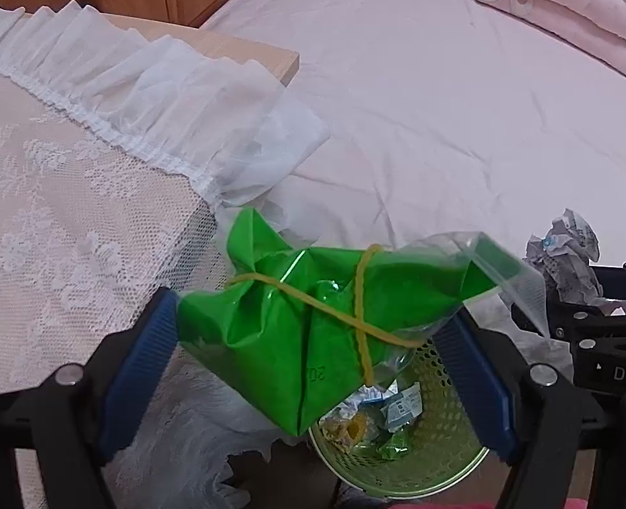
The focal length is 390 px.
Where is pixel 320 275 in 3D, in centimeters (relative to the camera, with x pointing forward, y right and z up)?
(11.7, 0.2, -0.6)

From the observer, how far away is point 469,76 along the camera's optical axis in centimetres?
74.0

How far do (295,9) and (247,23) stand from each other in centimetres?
12.5

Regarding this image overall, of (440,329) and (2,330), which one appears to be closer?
(440,329)

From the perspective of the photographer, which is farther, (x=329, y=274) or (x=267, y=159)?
(x=267, y=159)

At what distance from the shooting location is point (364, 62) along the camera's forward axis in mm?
721

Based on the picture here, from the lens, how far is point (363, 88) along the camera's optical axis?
690 mm

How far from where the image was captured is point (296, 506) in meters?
0.851

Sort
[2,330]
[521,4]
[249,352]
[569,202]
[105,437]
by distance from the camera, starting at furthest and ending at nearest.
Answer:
[521,4] → [569,202] → [2,330] → [249,352] → [105,437]

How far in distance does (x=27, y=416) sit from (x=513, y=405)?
4.03 inches

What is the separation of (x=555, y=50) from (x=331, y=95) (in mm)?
725

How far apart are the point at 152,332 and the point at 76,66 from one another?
27.5 centimetres

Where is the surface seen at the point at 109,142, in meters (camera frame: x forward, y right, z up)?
(0.228, -0.136, 0.071)

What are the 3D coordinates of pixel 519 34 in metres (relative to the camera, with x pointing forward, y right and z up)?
(0.845, 0.577, 0.579)

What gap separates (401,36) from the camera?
0.772 metres

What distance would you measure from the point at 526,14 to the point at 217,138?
109.9 centimetres

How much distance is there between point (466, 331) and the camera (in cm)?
9.7

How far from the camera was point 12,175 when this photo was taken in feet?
0.713

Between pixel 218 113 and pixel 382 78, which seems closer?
pixel 218 113

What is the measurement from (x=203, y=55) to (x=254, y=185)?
0.376 ft

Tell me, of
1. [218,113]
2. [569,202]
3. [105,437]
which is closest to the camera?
[105,437]

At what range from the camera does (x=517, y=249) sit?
57.9cm

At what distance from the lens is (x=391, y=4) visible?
0.827 meters
